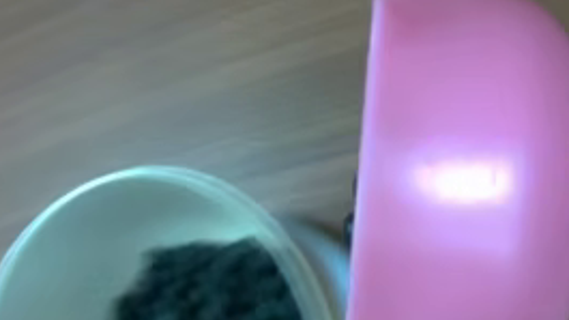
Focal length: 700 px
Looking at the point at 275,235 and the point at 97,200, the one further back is the point at 97,200.
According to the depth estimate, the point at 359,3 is 35.2 cm from the camera.
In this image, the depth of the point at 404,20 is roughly 10.0 cm.
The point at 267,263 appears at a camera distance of 28.7 cm.
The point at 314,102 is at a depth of 35.4 cm.
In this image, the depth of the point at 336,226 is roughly 33.4 cm.
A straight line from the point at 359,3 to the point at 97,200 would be 16.1 cm long.
